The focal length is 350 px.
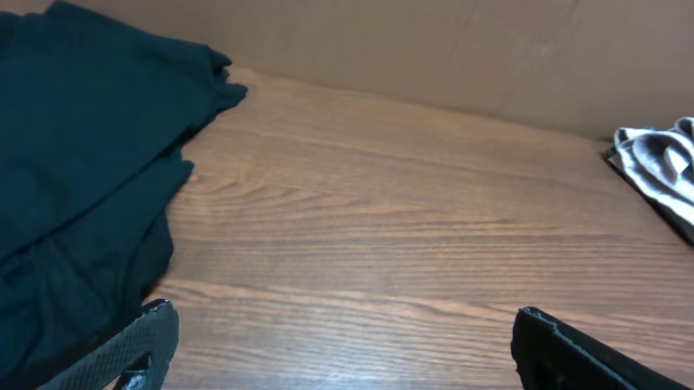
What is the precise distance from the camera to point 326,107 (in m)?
0.518

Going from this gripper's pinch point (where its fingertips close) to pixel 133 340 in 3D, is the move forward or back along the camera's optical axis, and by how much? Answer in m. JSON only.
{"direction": "back", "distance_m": 0.019}

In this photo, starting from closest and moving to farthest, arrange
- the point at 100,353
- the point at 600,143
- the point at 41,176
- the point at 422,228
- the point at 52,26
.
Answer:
the point at 100,353 → the point at 41,176 → the point at 422,228 → the point at 52,26 → the point at 600,143

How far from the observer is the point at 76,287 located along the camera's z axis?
0.227m

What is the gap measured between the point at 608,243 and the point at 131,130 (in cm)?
57.8

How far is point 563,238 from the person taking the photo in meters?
0.437

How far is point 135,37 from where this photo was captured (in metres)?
0.443

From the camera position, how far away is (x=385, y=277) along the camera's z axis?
1.085 feet

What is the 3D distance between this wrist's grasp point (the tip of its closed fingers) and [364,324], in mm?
210

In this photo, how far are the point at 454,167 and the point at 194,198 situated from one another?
33.4 cm

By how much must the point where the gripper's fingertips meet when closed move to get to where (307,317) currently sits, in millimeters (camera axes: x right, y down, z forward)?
(-32, 64, 188)

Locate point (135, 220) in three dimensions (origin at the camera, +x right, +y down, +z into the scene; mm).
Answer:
(-170, 19, 278)

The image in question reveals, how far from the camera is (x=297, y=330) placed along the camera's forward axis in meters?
0.274

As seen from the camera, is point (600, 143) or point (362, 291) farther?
point (600, 143)

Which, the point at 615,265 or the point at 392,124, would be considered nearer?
the point at 615,265

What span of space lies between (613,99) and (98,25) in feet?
2.672

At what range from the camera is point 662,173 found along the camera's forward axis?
1.776ft

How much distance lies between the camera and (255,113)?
465mm

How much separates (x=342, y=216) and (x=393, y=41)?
298 mm

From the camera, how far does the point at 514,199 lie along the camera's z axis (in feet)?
1.545

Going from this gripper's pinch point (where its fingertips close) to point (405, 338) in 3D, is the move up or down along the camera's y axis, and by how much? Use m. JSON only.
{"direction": "down", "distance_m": 0.085}

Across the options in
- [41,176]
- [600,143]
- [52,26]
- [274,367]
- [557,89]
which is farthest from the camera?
[600,143]

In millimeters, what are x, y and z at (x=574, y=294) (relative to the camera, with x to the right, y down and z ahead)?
(242, 105, 375)

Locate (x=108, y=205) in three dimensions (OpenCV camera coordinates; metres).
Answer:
(-0.196, 0.007, 0.286)

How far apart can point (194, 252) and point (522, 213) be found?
387mm

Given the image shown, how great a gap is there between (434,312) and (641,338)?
0.227 meters

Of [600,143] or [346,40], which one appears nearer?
[346,40]
